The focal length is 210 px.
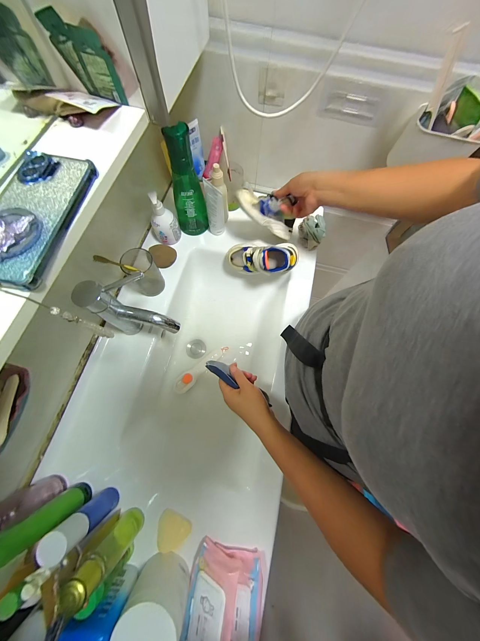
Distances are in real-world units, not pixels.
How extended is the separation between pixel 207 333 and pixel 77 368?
0.323 meters

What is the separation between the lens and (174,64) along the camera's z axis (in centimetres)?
42.4

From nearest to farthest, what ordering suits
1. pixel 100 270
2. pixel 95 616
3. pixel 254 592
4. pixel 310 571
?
1. pixel 95 616
2. pixel 254 592
3. pixel 100 270
4. pixel 310 571

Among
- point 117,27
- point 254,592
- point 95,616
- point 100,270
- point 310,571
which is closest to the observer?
point 117,27

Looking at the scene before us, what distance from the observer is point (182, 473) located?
431 mm

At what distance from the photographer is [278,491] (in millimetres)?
452

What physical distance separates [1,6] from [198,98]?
0.352 meters

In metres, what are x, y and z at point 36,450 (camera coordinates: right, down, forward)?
(-0.393, 0.251, 0.411)

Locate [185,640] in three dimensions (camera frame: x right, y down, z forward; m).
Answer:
(-0.087, 0.509, 0.339)

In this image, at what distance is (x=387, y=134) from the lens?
460mm

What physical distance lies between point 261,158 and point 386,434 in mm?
631

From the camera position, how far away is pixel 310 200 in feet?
1.440

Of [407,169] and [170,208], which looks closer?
[407,169]

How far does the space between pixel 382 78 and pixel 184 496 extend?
869 mm

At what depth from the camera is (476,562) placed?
11.4cm

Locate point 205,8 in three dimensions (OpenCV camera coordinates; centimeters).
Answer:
(-5.9, -52.7, 36.1)

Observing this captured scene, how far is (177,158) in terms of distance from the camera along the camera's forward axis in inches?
16.99

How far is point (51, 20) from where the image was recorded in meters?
0.229

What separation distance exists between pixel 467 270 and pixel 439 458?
0.122 metres

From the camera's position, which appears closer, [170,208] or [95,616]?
[95,616]

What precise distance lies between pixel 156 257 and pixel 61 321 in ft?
0.850

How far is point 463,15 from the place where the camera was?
1.050ft

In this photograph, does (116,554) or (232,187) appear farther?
(232,187)
